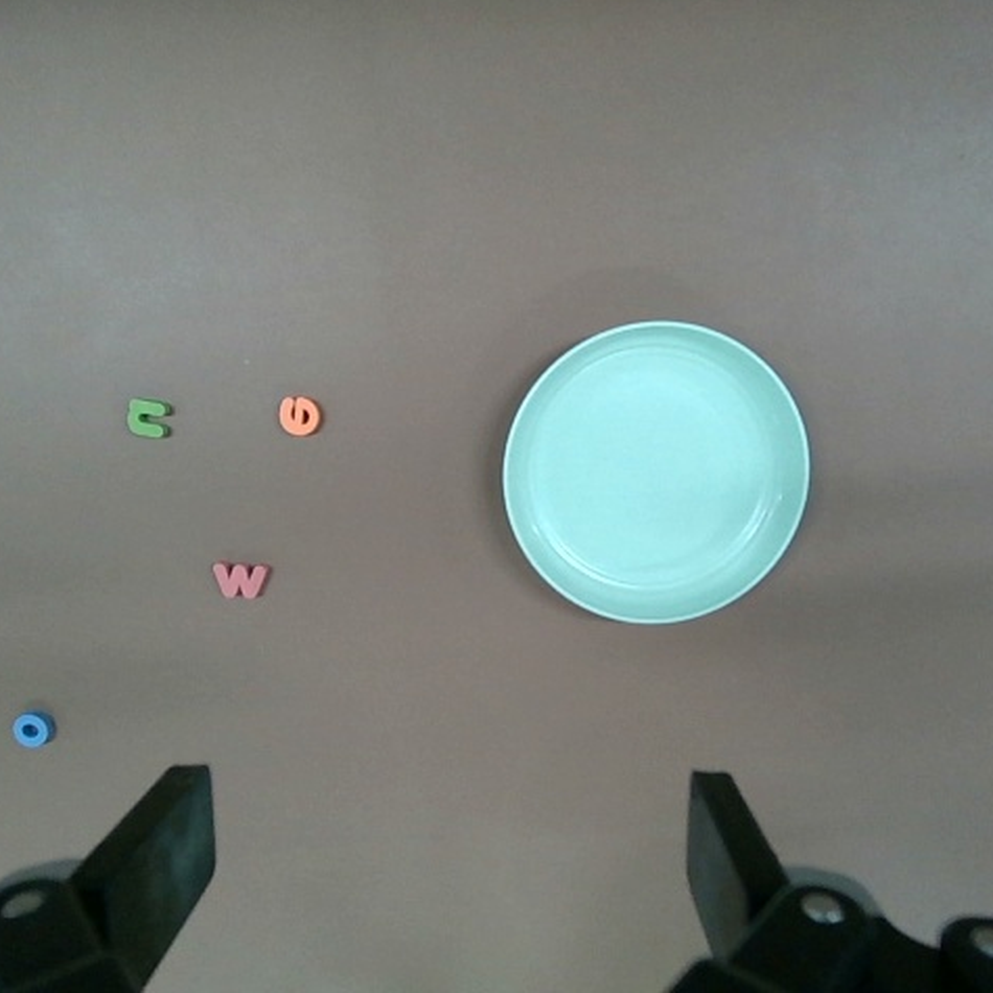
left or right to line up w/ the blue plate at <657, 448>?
From the hand's current position, the blue plate at <657, 448> is to the right.
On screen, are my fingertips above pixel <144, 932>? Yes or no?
Yes.
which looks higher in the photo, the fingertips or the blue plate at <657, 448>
In the photo, the blue plate at <657, 448> appears higher than the fingertips.
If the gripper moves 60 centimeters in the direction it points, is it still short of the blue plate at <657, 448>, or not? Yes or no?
no
